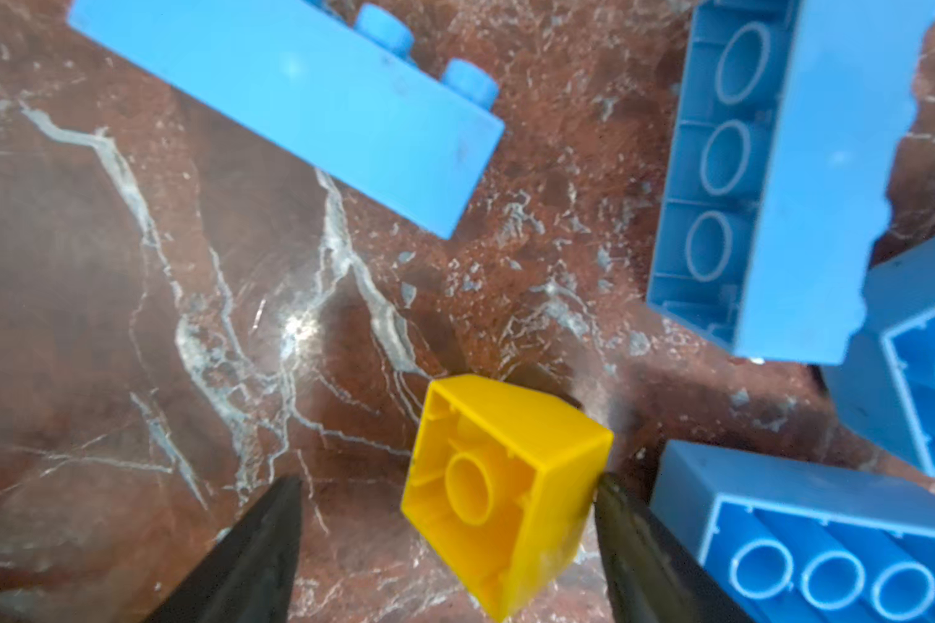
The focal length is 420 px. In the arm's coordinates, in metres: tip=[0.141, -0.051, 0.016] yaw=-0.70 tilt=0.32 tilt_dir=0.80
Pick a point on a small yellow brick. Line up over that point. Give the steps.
Small yellow brick: pixel (503, 491)
Where the gripper would land: (442, 503)
Gap right in the picture: about 0.012 m
Gap up in the picture: about 0.010 m
Picture right, in the arm's axes = (cos(yaw), sin(yaw)) = (cos(-0.70), sin(-0.70)) = (0.765, -0.644)
Picture up, in the arm's axes = (-sin(yaw), cos(yaw)) = (0.644, 0.765)
Move = gap right * picture right + gap up * picture up = 0.012 * (0.765, -0.644) + 0.010 * (0.644, 0.765) = (0.016, 0.000) m
Target = tip + move = (0.141, -0.051) + (0.016, 0.000) = (0.157, -0.051) m
Length of the move = sqrt(0.016^2 + 0.000^2) = 0.016 m
Lined up to begin with (within 0.02 m)? 0.016 < 0.02, so yes
